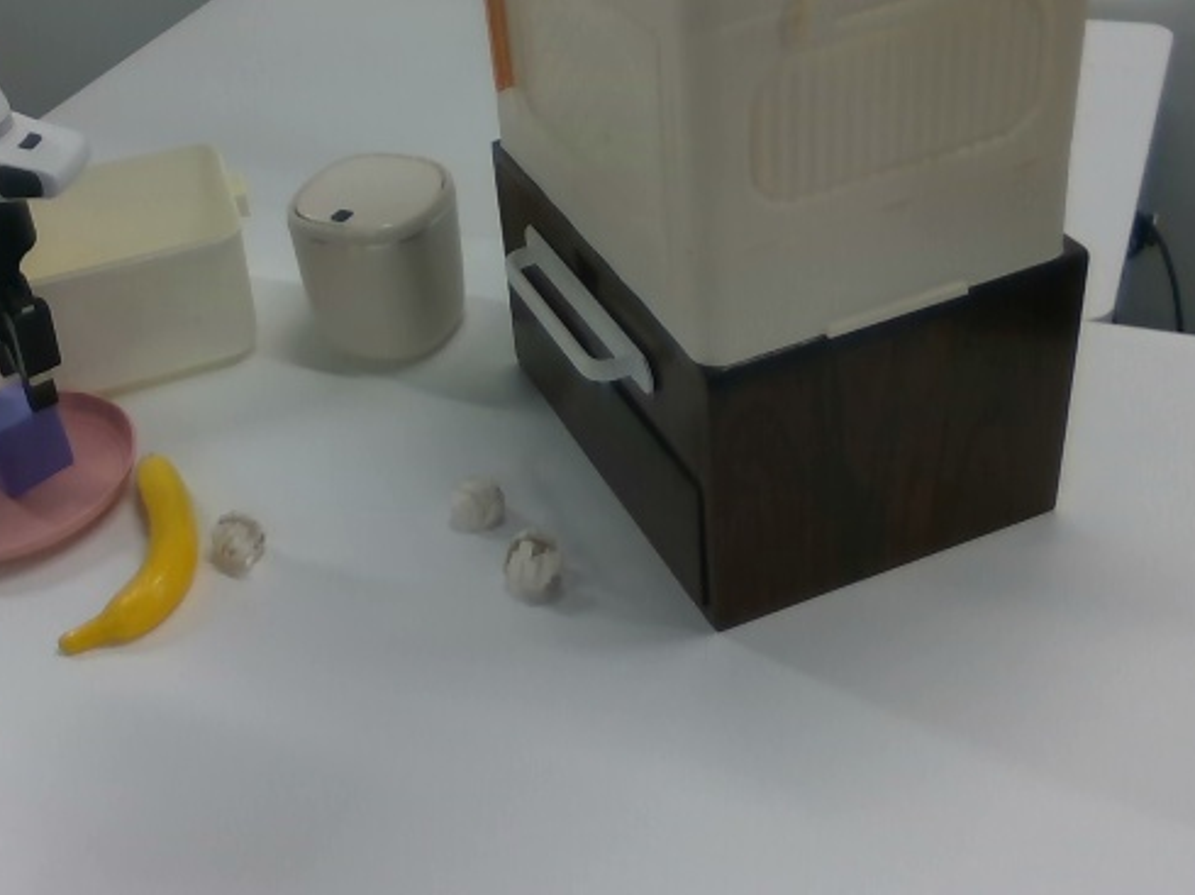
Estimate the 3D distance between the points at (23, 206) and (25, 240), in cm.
2.4
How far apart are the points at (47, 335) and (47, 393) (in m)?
0.07
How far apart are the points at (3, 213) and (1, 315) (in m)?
0.08
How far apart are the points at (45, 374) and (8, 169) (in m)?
0.17
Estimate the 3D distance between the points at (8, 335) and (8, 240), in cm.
7.6
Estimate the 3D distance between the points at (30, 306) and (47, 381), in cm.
7.9
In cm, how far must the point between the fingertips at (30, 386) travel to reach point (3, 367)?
3.1
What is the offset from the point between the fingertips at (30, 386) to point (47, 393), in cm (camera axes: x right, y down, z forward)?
2.2, 0.4, -3.5
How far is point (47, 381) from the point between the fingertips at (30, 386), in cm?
4.8
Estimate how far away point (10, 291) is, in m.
1.05
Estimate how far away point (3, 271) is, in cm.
104.5
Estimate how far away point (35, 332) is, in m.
1.05
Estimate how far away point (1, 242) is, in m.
1.04
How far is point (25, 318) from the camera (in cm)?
103.5
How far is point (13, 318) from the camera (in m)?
1.03
